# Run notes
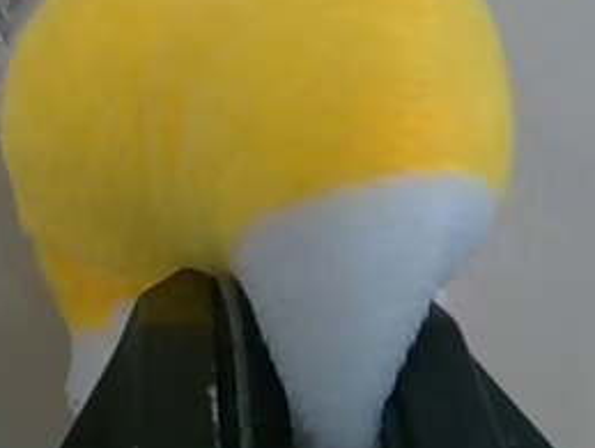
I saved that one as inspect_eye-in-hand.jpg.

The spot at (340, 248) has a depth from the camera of 6.8 centimeters.
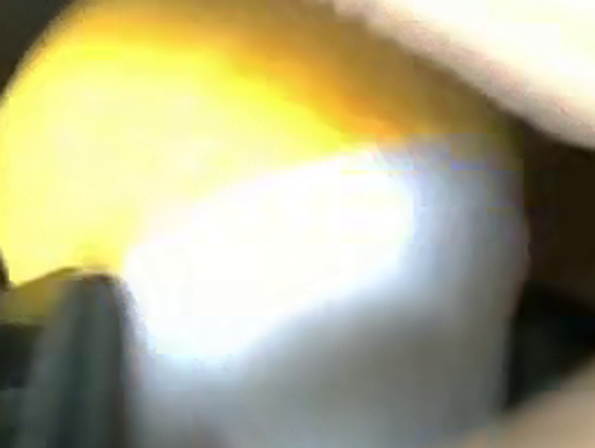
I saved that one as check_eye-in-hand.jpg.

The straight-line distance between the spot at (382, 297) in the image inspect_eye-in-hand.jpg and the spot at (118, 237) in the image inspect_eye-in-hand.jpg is 3.2 centimeters.
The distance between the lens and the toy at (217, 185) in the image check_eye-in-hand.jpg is 8.4 centimeters.
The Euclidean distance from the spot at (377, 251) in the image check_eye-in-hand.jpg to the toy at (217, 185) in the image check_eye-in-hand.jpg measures 1.6 centimeters.
